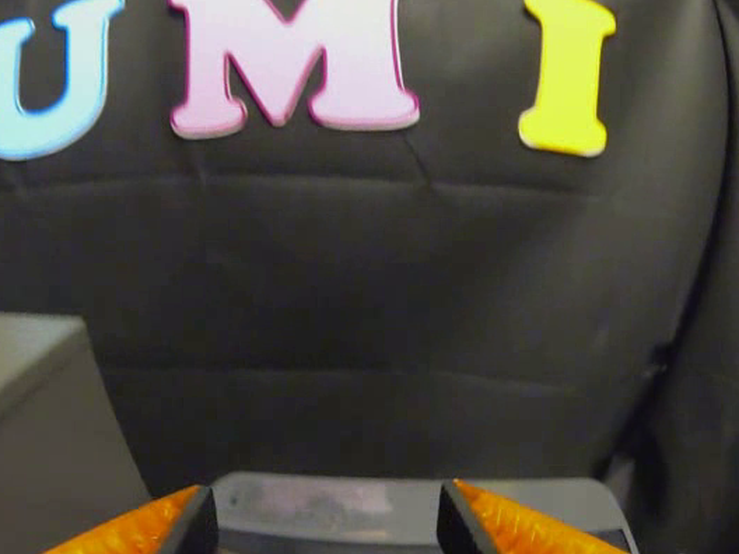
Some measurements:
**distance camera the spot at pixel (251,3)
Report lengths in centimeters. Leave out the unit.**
44.1

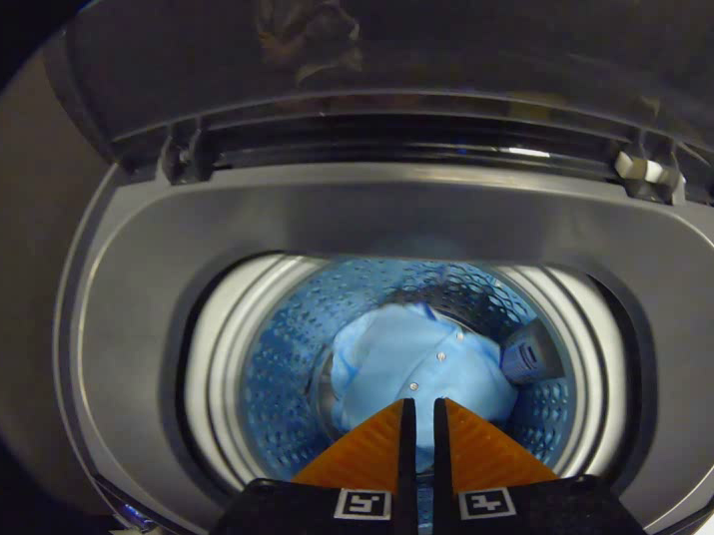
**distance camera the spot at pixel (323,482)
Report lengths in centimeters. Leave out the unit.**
7.7

